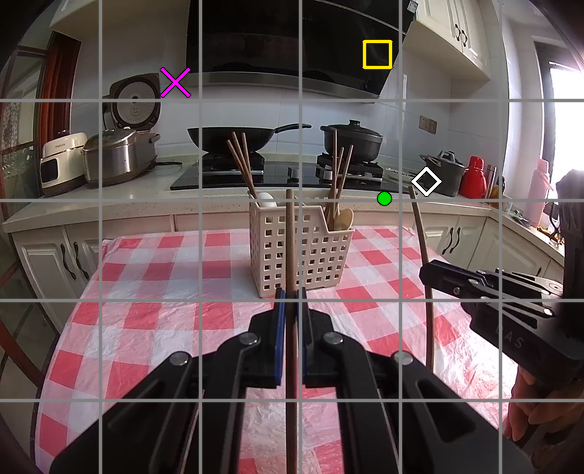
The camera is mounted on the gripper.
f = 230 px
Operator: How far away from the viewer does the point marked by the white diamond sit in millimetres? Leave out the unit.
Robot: 897
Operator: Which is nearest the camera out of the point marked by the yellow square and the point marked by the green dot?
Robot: point marked by the green dot
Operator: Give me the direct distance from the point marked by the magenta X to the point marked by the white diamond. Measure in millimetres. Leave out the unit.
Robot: 1268
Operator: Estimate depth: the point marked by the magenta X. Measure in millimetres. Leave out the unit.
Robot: 751
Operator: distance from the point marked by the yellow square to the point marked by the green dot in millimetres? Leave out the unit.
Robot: 740
